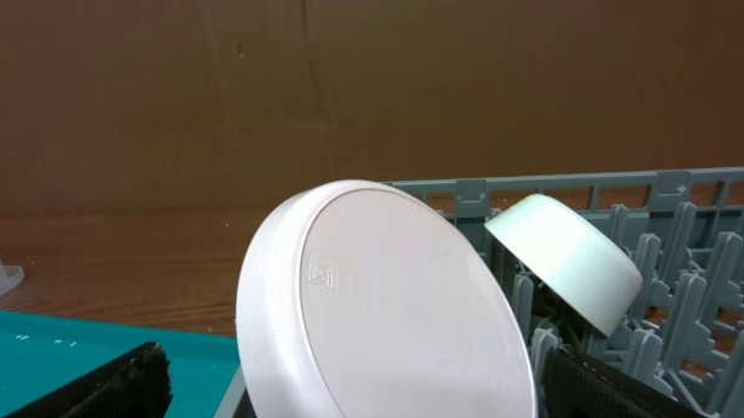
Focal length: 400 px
lateral correction for the large teal tray located at (25, 358) (centimeters): 32 to the left
lateral correction for the white bowl located at (589, 272) (centimeters): 15 to the right
TCP to the large teal tray located at (25, 358) along tool axis (centimeters): 21
